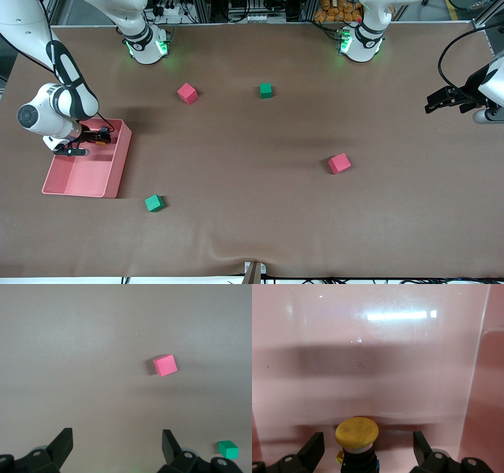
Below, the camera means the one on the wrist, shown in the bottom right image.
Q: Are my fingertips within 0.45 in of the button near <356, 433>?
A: no
